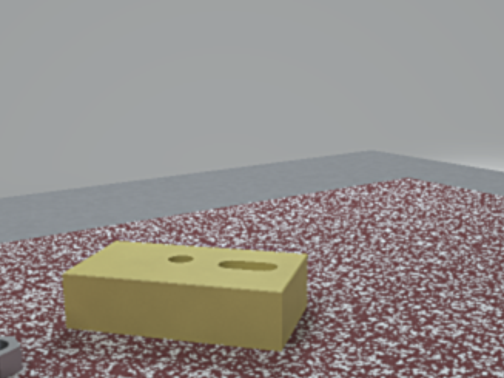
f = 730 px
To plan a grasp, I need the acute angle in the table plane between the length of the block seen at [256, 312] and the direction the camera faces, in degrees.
75 degrees.
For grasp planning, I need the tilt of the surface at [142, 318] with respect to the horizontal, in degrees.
90 degrees.
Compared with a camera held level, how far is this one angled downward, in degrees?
12 degrees.
